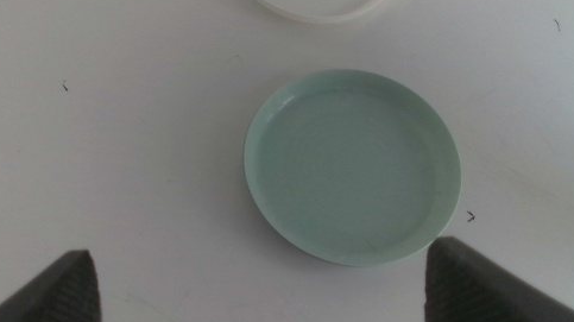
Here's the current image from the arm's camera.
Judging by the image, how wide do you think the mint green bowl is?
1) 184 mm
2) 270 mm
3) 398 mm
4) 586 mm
1) 184 mm
